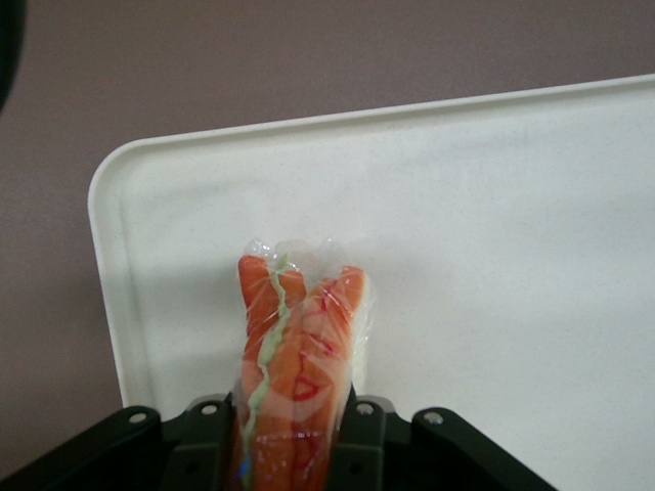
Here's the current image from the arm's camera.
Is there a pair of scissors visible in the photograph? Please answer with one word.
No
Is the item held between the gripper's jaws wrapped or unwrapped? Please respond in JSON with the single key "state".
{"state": "wrapped"}
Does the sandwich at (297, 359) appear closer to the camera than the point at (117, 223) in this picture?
yes
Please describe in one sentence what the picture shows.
A black gripper holds an orange, sandwich-like item in clear plastic wrapping above a white tray with a rounded corner, which rests on a plain brownish surface.
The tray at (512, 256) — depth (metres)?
0.218
